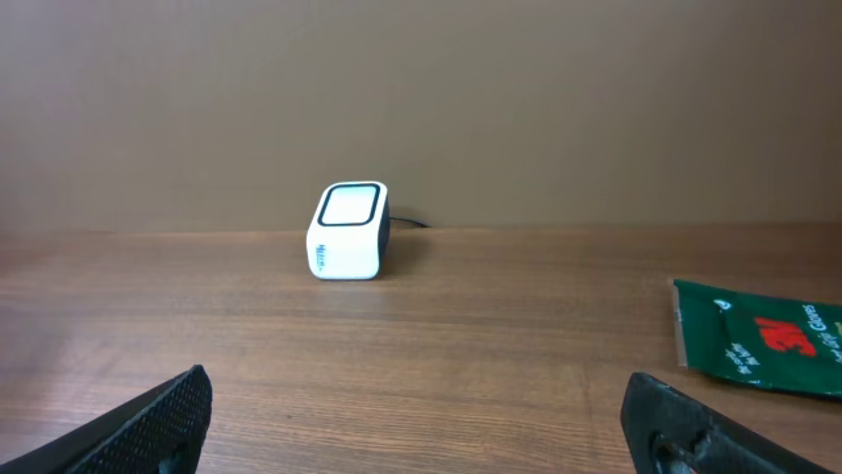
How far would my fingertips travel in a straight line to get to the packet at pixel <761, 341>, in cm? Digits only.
38.1
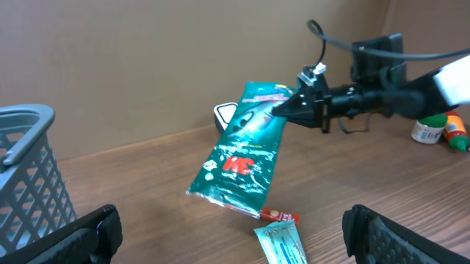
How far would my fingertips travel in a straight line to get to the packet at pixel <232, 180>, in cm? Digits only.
29.4
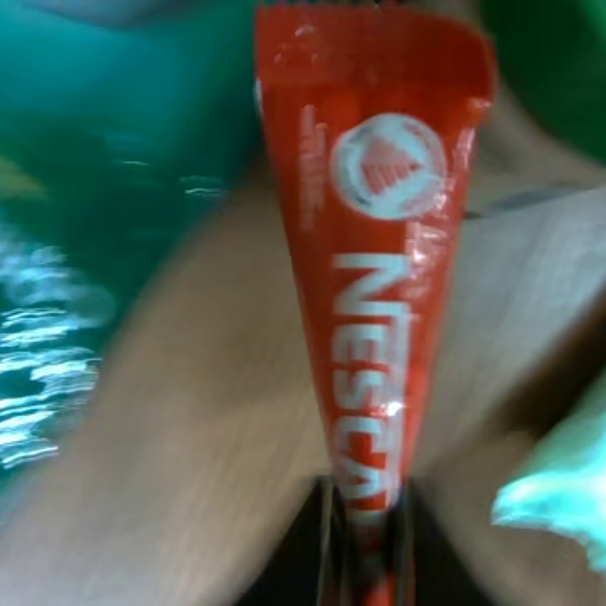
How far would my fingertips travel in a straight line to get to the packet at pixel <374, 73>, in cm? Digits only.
7.0
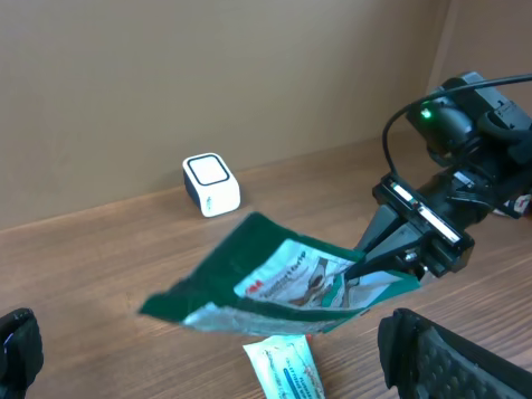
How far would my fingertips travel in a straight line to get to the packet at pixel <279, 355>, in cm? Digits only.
39.7
